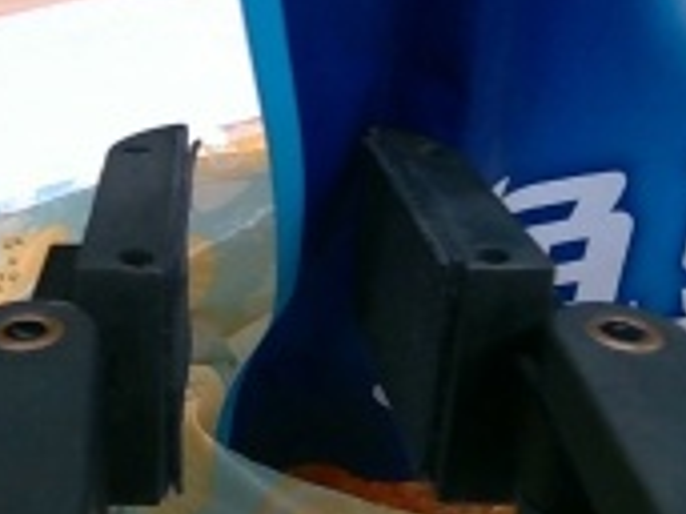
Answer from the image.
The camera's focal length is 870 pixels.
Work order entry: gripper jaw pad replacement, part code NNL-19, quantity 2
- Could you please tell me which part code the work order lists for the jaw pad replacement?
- NNL-19
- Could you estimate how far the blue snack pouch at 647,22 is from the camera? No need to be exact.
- The blue snack pouch at 647,22 sits about 124 mm away.
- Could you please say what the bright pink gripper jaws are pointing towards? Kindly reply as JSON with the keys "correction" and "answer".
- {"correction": "The gripper jaws are black, not bright pink.", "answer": "They point towards a large package with pale lettering and the patterned material beside it."}
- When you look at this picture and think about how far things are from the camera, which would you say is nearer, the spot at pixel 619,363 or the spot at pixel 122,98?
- The spot at pixel 619,363 is closer.
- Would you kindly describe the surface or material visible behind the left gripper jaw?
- There is a patterned material in muted green and yellow tones, with a bright white area above it.
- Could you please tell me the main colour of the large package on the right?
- Dark blue
